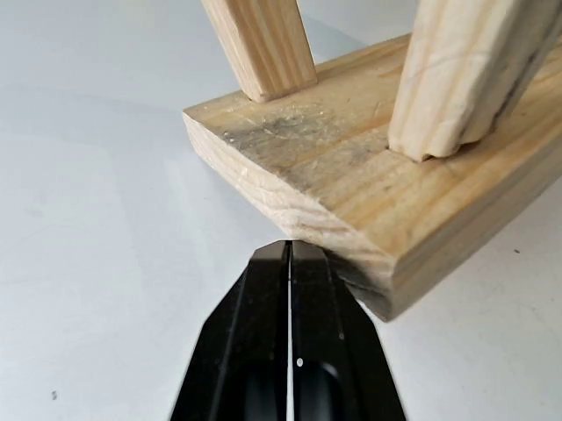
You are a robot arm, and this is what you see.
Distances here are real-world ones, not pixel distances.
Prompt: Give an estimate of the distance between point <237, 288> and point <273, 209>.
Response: Roughly 5.0cm.

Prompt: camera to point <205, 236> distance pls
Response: Roughly 13.7cm.

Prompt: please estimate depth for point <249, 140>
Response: Roughly 11.9cm.

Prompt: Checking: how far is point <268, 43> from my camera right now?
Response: Roughly 13.1cm.

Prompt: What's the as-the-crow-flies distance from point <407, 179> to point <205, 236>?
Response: Roughly 9.7cm.

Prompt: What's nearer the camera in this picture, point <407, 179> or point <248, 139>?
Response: Point <407, 179>.

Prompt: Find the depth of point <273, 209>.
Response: Roughly 11.0cm.

